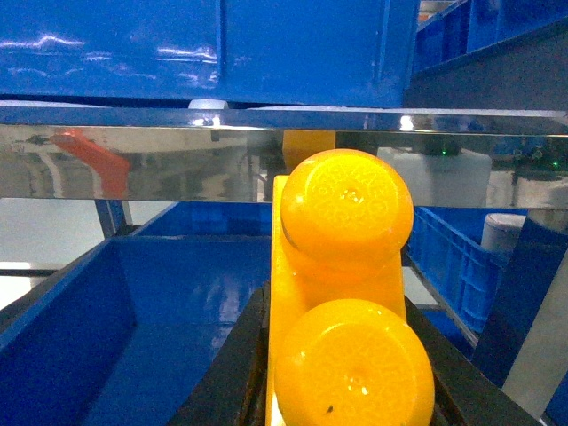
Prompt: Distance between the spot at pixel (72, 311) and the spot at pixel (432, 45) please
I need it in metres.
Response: 0.74 m

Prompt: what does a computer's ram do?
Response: it temporarily holds the data and programs the computer is using so they can be reached quickly.

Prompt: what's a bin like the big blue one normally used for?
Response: holding or storing things

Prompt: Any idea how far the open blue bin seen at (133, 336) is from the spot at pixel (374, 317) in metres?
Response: 0.64 m

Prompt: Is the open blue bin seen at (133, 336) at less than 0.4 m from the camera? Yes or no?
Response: No

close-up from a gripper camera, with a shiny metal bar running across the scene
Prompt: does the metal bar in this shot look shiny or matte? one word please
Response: shiny

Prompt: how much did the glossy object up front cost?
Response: can't tell from the photo

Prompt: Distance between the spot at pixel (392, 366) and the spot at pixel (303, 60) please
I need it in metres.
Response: 0.22 m

